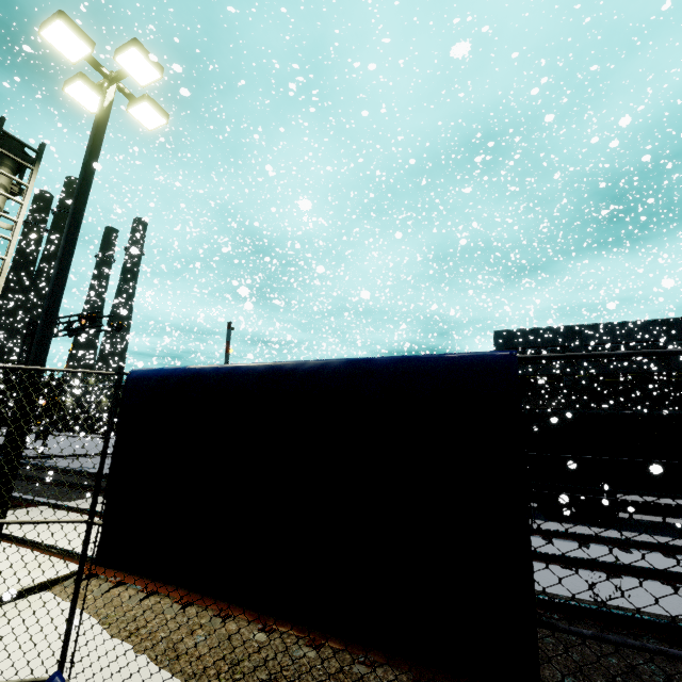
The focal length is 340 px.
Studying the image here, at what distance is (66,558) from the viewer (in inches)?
239

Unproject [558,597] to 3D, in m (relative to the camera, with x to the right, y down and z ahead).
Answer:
(3.58, 4.21, 5.61)

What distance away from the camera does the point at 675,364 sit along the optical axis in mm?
34344

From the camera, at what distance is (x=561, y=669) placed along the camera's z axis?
147 inches

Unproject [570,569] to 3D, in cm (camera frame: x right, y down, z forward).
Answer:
(436, 434, 648)

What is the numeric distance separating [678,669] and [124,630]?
6.56m

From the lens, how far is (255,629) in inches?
166

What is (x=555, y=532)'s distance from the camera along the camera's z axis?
848cm

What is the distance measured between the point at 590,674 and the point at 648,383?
4257 centimetres

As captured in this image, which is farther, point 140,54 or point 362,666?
point 140,54

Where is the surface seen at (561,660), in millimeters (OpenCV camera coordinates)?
(2519, 3654, 3904)

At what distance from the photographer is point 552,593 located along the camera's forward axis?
5.84 meters

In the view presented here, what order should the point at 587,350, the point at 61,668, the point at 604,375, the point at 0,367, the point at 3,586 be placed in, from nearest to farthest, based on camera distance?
the point at 61,668 < the point at 0,367 < the point at 3,586 < the point at 604,375 < the point at 587,350

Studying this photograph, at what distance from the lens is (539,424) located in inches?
89.0

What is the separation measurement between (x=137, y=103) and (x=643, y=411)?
17711 mm

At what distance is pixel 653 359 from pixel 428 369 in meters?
45.6

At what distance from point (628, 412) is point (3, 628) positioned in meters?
16.4

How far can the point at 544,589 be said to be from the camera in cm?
205

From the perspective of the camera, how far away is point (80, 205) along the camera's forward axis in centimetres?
672

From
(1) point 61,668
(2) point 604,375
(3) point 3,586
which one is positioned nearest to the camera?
(1) point 61,668

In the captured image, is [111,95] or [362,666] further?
[111,95]

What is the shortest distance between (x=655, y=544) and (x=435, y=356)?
9.44 m

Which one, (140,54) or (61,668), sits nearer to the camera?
(61,668)
